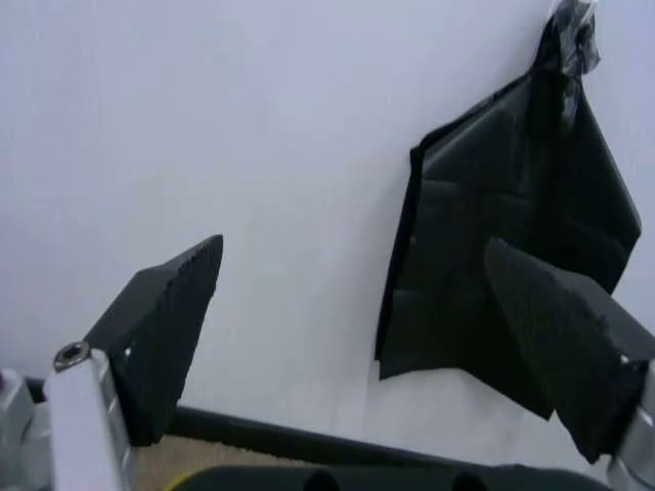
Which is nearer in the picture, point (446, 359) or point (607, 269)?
point (607, 269)

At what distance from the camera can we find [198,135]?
43.6 centimetres

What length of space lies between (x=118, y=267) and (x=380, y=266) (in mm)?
389

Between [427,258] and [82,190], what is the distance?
18.78 inches

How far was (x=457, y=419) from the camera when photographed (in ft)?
1.980

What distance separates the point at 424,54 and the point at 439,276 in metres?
0.223

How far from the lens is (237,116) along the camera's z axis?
1.414 feet

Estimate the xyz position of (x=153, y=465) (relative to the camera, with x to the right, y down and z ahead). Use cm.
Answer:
(-28.3, 26.8, 53.6)

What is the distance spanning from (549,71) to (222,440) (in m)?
0.653

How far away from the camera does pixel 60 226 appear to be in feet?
1.514

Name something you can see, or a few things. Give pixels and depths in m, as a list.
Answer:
- flat matte black bag (471, 223): 0.449 m

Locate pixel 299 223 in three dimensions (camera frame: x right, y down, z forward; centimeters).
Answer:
(-3.9, -2.6, 47.9)

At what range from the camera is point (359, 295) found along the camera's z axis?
20.43 inches

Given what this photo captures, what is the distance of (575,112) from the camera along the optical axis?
413 millimetres

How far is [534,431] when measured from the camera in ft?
2.029

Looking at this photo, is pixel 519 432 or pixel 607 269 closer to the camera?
pixel 607 269

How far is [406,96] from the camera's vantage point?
433 mm

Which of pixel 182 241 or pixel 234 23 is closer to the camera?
pixel 234 23
